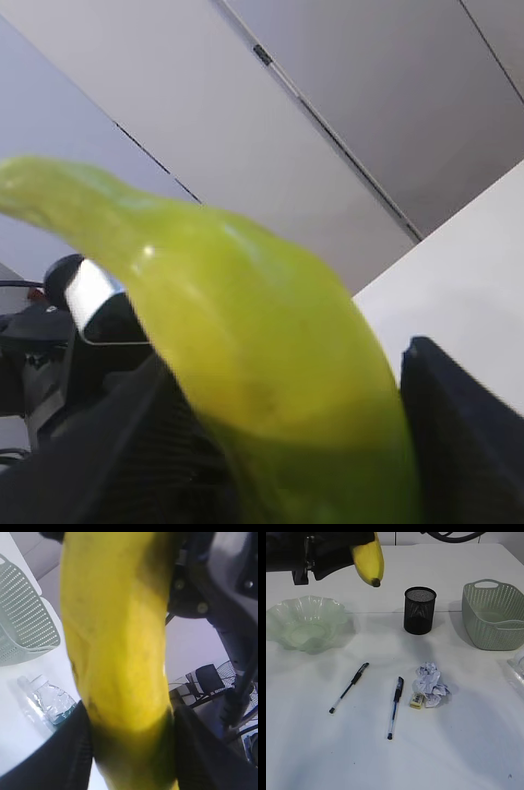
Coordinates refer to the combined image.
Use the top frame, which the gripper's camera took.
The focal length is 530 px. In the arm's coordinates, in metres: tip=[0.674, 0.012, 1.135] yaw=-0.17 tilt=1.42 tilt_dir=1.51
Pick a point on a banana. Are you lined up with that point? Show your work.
Banana: pixel (263, 350)
Going straight down, the gripper lands at: (292, 353)
Error right in the image ≈ 0.008 m (as if seen from straight overhead; perspective puts the point's pixel left of the landing spot)
Error up in the image ≈ -0.020 m
Image right, in the arm's axes = (cos(yaw), sin(yaw)) = (cos(-0.17), sin(-0.17)) = (0.986, -0.169)
Image up, in the arm's axes = (-sin(yaw), cos(yaw)) = (0.169, 0.986)
Move = error right × image right + error up × image up = 0.008 × (0.986, -0.169) + (-0.020) × (0.169, 0.986) = (0.005, -0.021) m
New position = tip + move = (0.674, 0.012) + (0.005, -0.021) = (0.679, -0.009) m
Distance to move = √(0.005² + (-0.021)²) = 0.022 m
Lined up (within 0.02 m)? 0.022 ≥ 0.02, so no
